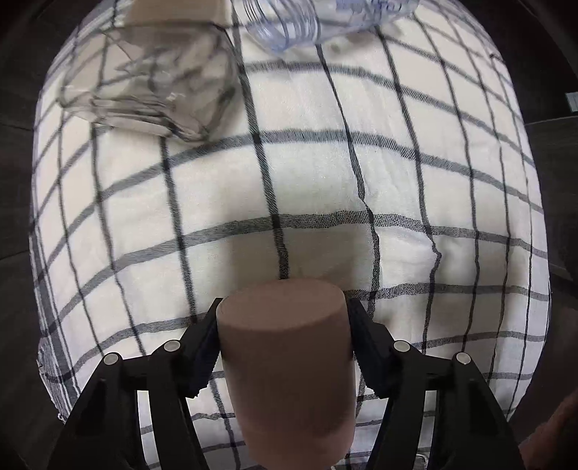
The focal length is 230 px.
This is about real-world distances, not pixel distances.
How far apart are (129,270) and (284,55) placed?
0.536 feet

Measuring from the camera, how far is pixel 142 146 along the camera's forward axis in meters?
0.107

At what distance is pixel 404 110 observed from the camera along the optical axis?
11.2 cm

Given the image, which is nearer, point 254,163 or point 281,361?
point 281,361

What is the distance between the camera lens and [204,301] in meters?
0.119

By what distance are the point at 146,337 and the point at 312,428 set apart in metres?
0.121

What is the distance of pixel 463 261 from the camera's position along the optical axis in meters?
0.124

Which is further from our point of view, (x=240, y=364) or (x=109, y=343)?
(x=109, y=343)

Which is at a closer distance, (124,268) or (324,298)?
(324,298)

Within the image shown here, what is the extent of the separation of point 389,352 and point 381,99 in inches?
5.25

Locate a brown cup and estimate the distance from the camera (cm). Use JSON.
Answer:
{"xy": [285, 364], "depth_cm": 7.2}

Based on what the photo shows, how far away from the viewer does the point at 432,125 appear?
0.113 meters

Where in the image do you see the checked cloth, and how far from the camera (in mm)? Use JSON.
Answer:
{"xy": [307, 173], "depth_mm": 114}

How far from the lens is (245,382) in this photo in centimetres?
7.5

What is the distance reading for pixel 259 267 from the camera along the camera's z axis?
4.65 inches

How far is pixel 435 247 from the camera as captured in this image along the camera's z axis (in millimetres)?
121

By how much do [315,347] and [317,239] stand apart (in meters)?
0.058

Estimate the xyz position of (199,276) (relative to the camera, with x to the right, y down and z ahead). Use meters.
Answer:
(-0.050, 0.023, 0.117)

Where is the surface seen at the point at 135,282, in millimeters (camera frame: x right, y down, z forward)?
(-96, 28, 115)
